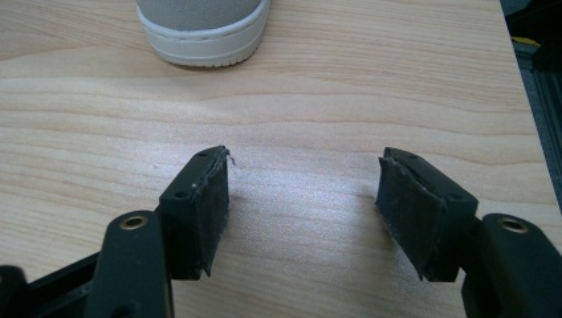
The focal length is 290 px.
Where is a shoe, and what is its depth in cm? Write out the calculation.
Position in the image: (203, 32)
Opposite edges: (146, 33), (263, 33)
Span in the image = 263 - 146 = 117 px
Actual span ~ 5.2 cm
Distance from the camera = focal length * actual span / span in the image = 290 * 5.2 / 117 = 12.9 cm
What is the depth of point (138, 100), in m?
0.132
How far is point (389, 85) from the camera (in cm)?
13.7
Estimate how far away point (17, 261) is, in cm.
9.7
